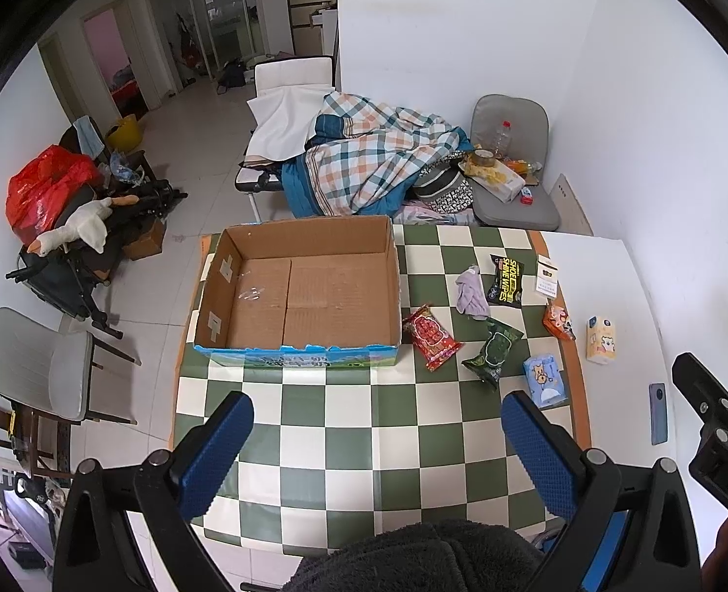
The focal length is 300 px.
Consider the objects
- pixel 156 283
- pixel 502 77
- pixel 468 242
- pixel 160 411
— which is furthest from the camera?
pixel 156 283

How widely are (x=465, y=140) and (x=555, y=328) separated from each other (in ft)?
2.944

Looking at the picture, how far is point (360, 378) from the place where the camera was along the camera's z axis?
498mm

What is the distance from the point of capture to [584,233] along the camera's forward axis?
886mm

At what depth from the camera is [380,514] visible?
15.25 inches

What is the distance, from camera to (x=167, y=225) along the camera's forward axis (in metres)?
1.639

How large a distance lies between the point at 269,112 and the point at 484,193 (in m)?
1.020

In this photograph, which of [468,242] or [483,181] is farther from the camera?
[483,181]

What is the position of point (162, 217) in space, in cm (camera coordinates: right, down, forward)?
(-136.4, -53.5, 164.5)

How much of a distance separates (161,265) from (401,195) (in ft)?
4.675

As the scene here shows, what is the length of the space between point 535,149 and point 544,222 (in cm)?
35.8

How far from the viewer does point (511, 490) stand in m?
0.390

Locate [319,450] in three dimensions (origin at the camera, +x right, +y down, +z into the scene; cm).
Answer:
(-7.5, 25.1, 44.1)

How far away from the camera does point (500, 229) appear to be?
647 millimetres

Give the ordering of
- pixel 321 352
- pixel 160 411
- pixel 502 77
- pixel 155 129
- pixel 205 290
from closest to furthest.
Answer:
pixel 321 352 → pixel 205 290 → pixel 502 77 → pixel 160 411 → pixel 155 129

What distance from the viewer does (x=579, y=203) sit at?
91.5cm

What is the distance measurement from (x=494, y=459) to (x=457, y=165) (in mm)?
1104

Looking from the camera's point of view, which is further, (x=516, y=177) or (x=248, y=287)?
(x=516, y=177)

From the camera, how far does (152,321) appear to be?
4.349 feet

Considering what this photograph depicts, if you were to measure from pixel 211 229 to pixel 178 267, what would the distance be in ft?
0.965

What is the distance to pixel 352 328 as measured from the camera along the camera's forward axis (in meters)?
0.532

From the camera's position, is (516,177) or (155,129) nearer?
(516,177)

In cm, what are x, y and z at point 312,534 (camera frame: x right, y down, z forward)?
(-8.8, 38.6, 37.0)
